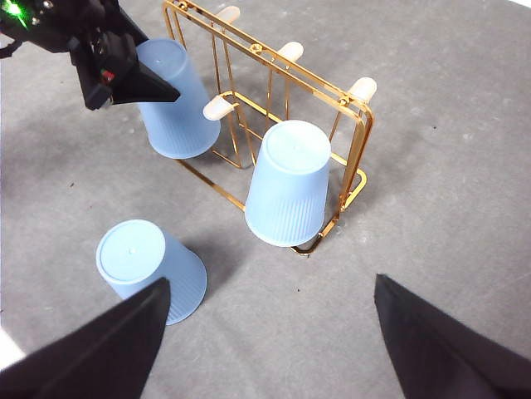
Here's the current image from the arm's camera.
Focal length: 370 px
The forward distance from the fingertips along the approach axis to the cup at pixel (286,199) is 18.1 centimetres.
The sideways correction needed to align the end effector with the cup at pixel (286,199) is 1.1 centimetres to the right.
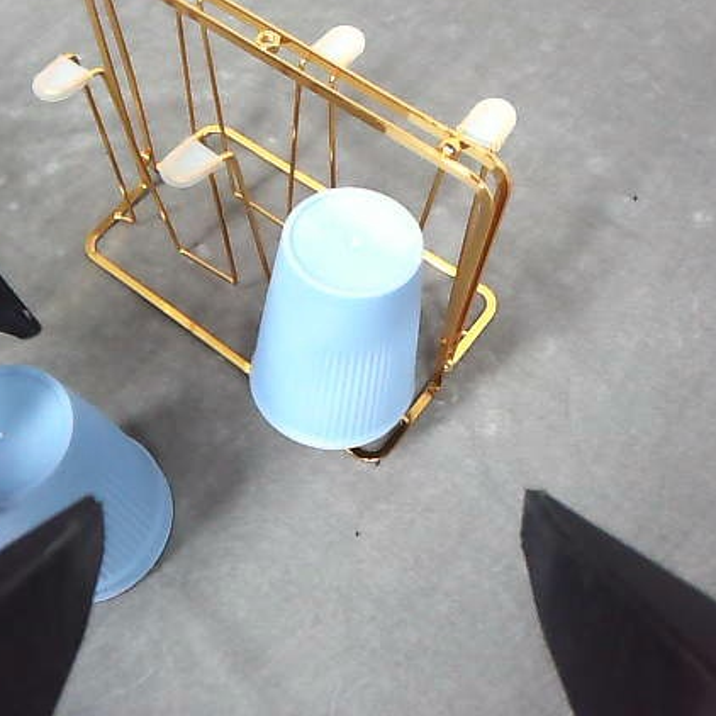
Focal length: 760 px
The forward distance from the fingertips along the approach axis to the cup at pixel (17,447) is 12.9 centimetres.
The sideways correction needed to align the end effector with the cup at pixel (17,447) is 10.2 centimetres to the left.
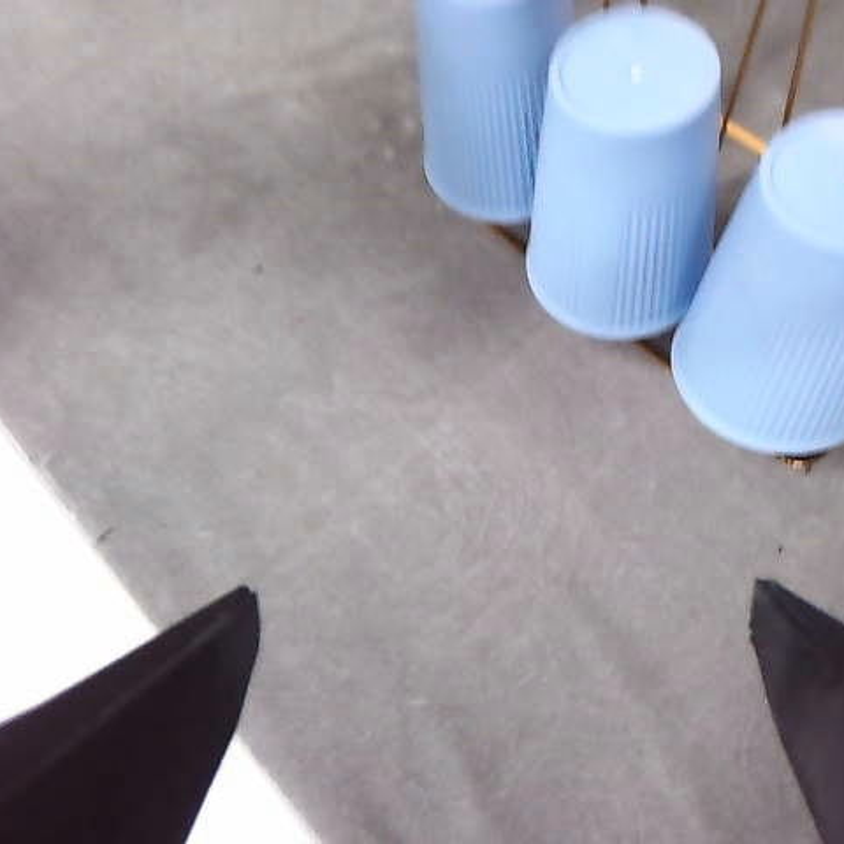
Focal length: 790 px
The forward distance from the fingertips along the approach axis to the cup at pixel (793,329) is 14.3 centimetres.
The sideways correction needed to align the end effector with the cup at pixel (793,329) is 9.2 centimetres to the right.
